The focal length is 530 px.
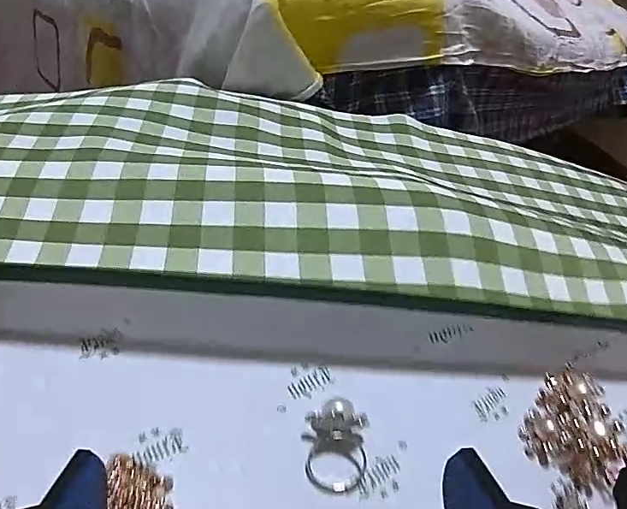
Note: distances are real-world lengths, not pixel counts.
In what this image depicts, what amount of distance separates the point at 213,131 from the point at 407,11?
24.6 cm

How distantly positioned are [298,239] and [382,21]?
28.6 centimetres

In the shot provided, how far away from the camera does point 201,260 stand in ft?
0.734

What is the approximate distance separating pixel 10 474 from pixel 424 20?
19.03 inches

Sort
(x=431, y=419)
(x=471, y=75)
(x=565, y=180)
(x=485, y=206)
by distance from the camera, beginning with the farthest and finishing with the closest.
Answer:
(x=471, y=75), (x=565, y=180), (x=485, y=206), (x=431, y=419)

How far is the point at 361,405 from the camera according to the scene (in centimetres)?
18.1

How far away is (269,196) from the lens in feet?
0.826

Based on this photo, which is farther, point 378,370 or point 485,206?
point 485,206

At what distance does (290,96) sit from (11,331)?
0.935ft

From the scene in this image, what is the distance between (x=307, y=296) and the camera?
0.174 metres

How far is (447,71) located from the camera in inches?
20.45

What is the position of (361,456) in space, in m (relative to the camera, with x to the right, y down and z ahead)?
(0.017, 0.067, 0.166)

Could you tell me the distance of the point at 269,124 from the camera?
0.336 m

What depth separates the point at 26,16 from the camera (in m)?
0.626

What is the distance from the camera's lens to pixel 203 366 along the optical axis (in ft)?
0.592

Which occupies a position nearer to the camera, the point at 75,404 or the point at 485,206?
the point at 75,404

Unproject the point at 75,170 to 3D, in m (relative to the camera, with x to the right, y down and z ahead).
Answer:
(-0.120, -0.046, 0.248)

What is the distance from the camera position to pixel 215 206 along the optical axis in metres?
0.244

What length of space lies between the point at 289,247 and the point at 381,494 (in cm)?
11.7

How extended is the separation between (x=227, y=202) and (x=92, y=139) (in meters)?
0.096

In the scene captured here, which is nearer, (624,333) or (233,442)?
(233,442)

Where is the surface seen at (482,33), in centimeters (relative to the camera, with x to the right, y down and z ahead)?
(19.7, -26.0, 55.4)

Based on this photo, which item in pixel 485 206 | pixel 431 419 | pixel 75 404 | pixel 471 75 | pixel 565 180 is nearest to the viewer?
pixel 75 404
